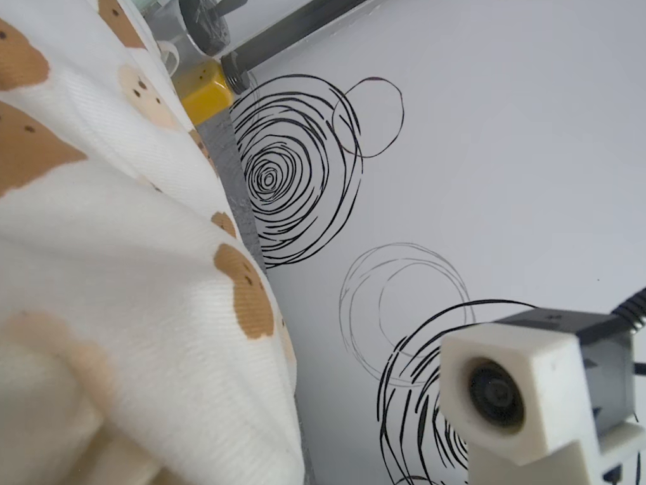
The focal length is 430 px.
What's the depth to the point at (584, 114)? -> 63.3 centimeters
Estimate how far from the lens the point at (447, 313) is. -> 63.4 centimeters
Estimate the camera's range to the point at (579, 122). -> 63.2 centimeters
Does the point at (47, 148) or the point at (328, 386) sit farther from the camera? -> the point at (328, 386)
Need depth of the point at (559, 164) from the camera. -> 63.2 centimeters
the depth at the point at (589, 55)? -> 63.9 centimeters
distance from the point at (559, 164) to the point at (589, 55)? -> 13.5 centimeters
